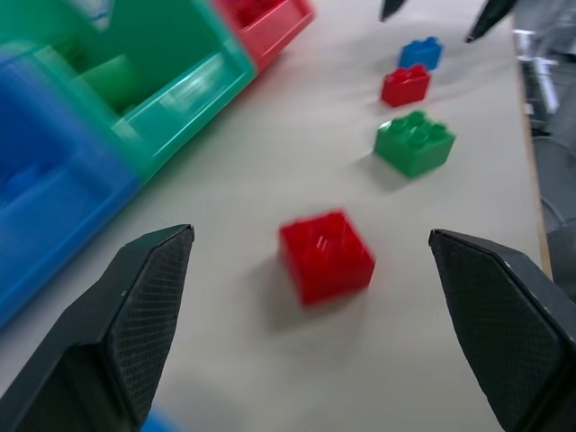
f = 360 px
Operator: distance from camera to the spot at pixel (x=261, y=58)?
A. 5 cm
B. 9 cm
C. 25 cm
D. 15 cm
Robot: C
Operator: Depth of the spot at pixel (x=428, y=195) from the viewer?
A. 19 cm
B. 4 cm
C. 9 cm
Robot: A
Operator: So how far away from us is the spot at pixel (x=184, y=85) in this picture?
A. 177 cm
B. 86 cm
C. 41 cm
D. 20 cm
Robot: D
